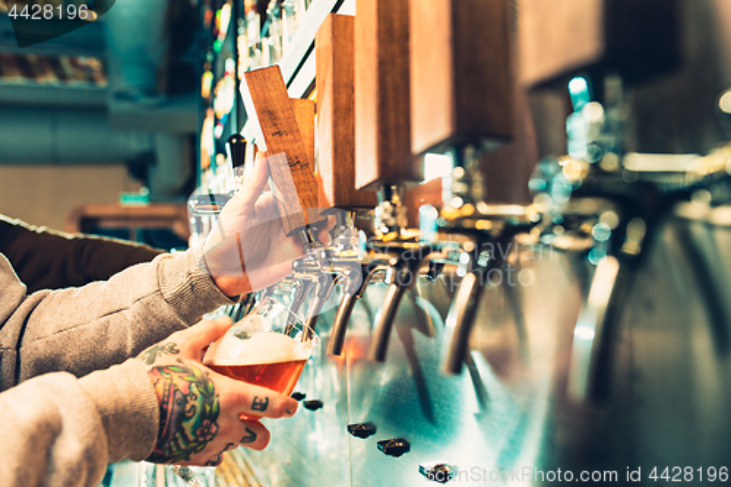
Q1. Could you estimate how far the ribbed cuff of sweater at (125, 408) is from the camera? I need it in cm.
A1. Estimated at 46.1 cm.

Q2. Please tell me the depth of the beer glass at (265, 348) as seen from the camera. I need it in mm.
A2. The beer glass at (265, 348) sits about 527 mm away.

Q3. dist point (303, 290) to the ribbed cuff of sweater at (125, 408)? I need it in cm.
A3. Somewhere around 18.0 cm.

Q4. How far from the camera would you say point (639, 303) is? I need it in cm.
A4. It's about 38.4 cm away.

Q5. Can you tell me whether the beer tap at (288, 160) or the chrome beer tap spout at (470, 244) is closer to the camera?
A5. That's the chrome beer tap spout.

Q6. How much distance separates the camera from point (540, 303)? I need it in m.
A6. The camera is 0.461 m from point (540, 303).

